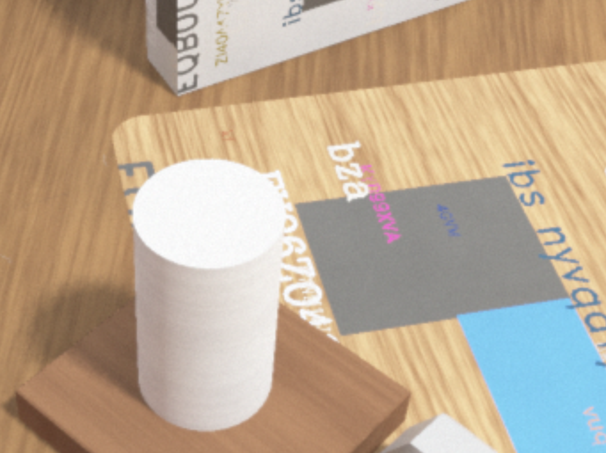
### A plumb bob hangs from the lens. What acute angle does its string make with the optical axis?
44 deg

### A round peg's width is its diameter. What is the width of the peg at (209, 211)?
31 millimetres

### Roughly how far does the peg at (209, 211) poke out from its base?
54 millimetres

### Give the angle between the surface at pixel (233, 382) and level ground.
90 deg

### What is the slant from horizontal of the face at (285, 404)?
0 deg

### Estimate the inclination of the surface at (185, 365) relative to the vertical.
0 deg

